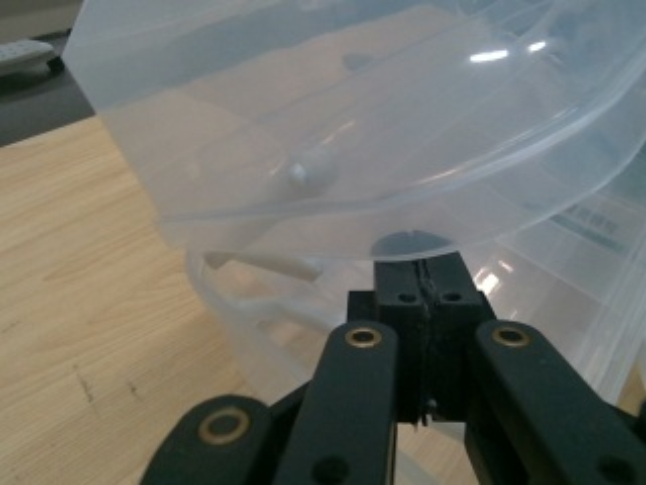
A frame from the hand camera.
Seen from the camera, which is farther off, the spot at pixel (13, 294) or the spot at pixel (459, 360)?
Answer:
The spot at pixel (13, 294)
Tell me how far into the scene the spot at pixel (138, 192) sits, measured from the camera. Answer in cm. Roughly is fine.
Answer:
39 centimeters
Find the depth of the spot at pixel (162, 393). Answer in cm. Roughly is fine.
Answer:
27 centimeters
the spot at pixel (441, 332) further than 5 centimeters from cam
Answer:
Yep
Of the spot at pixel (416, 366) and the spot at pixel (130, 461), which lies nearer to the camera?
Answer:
The spot at pixel (416, 366)
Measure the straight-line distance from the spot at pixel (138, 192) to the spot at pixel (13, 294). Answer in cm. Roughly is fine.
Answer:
12 centimeters
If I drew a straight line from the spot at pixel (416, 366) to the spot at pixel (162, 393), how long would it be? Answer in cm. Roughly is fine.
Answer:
23 centimeters
